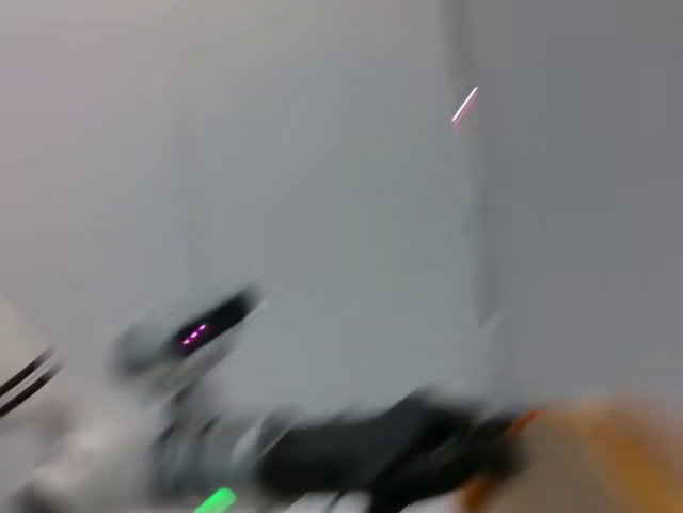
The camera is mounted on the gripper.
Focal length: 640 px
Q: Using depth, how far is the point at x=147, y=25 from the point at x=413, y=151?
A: Approximately 15.4 in.
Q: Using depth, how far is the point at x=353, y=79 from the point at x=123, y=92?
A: Approximately 12.0 in.
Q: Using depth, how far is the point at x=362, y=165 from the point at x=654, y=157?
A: Approximately 15.3 in.
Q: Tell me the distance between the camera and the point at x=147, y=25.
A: Approximately 32.2 in.
